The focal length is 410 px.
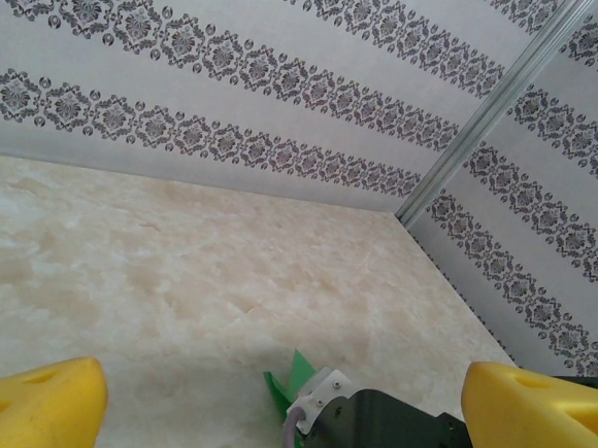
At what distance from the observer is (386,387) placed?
52.7cm

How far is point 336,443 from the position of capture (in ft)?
0.697

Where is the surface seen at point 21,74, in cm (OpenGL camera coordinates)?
(-34.1, 18.4, -48.2)

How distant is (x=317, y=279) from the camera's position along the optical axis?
0.631m

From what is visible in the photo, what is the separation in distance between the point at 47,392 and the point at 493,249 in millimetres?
900

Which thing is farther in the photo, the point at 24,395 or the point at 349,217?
the point at 349,217

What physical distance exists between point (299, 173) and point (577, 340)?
0.574m

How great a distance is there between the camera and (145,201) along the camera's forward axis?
1.889ft

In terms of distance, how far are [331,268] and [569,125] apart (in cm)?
51.9

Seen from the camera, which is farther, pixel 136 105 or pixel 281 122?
pixel 281 122

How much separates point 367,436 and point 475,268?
0.761m

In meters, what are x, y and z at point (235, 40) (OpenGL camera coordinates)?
(-0.090, 0.259, -0.572)

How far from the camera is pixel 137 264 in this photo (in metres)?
0.480

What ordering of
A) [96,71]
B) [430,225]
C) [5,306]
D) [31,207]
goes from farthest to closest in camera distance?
1. [430,225]
2. [96,71]
3. [31,207]
4. [5,306]

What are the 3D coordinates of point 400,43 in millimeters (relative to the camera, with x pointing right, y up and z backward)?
(170, 302, -691)

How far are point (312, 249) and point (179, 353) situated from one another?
32.5 centimetres

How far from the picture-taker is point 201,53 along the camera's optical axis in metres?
0.562

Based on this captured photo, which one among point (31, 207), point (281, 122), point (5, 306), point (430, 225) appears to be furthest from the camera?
point (430, 225)

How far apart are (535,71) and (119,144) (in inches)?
31.07

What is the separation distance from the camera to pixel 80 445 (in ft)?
0.270

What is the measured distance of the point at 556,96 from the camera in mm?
787

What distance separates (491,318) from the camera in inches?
32.87

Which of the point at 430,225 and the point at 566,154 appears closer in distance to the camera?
the point at 566,154
